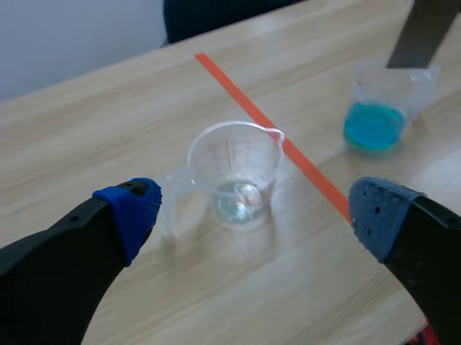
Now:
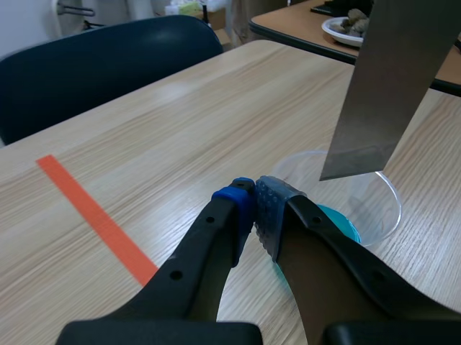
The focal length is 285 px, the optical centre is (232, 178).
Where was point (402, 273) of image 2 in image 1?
[429, 155]
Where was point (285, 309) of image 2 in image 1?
[345, 155]
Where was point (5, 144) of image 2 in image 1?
[169, 42]
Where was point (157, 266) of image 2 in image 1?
[271, 122]
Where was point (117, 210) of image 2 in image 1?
[247, 90]
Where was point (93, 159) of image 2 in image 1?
[230, 59]
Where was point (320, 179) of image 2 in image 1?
[387, 66]
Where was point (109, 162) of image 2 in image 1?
[241, 63]
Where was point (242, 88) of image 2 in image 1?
[344, 23]
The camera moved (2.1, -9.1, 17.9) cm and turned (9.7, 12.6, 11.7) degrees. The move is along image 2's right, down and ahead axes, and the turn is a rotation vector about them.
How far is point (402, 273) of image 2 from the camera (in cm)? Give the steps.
Match in image 1: (429, 155)
Lens distortion: small
Without the rotation = (429, 155) rotated by (-9.7, -12.6, -11.7) degrees = (344, 174)
Parallax in y = 174 - 273 = -99 px
Pixels from centre = 174 - 178 = -4 px
Depth = (focal length * move down - pixels from centre * move ahead) / parallax = (285 * (-9.1) - (-4) * 17.9) / (-99) = (-2593.5 - (-71.6)) / (-99) = -2521.9 / (-99) = 25.5 cm
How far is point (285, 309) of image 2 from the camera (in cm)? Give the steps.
Match in image 1: (345, 155)
Lens distortion: small
Without the rotation = (345, 155) rotated by (-9.7, -12.6, -11.7) degrees = (276, 188)
Parallax in y = 188 - 309 = -121 px
Pixels from centre = 188 - 178 = 10 px
Depth = (focal length * move down - pixels from centre * move ahead) / parallax = (285 * (-9.1) - 10 * 17.9) / (-121) = (-2593.5 - 179) / (-121) = -2772.5 / (-121) = 22.9 cm
